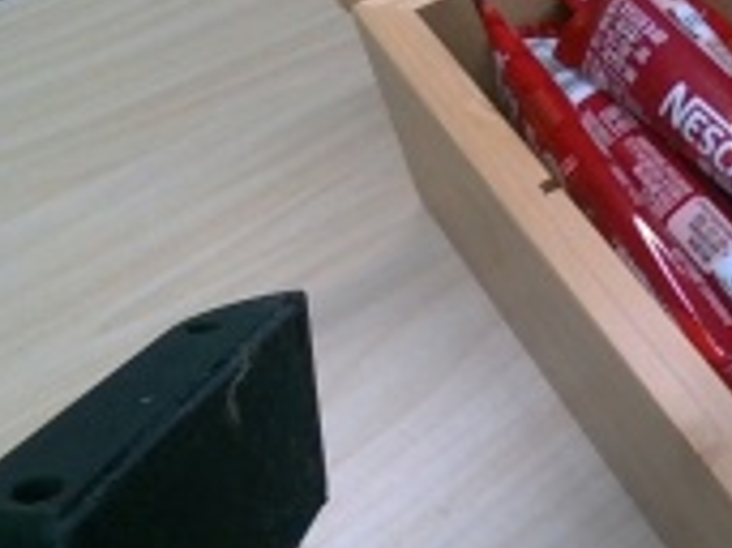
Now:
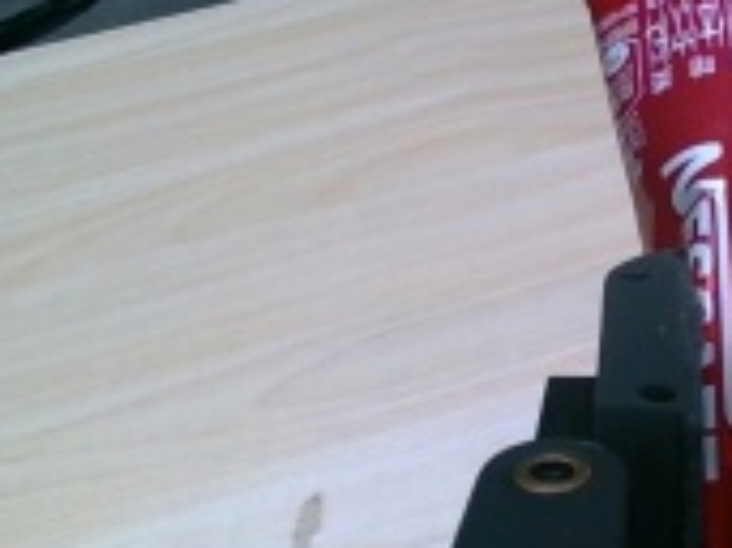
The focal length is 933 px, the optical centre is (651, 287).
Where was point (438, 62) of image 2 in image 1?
out of view
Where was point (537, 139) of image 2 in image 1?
[25, 198]
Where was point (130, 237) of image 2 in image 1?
out of view
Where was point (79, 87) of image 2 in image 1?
out of view
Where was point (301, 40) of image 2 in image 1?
out of view
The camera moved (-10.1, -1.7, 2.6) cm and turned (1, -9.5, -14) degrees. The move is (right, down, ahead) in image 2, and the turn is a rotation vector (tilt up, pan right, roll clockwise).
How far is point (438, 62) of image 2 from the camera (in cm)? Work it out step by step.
Same point in image 1: out of view, so can't triangulate
Depth by eye: about 32.5 cm
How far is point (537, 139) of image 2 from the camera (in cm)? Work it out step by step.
Same point in image 1: (25, 198)
Lens distortion: small
With the camera's turn undone = (25, 198) rotated by (-1, 9.5, 14) degrees = (262, 103)
Parallax in x = 262 - 537 = -275 px
Pixels from centre = 262 - 651 = -389 px
Depth = (focal length * move right - pixels from centre * move ahead) / parallax = (933 * (-10.1) - (-389) * 2.6) / (-275) = (-9423.3 - (-1011.4)) / (-275) = -8411.9 / (-275) = 30.6 cm
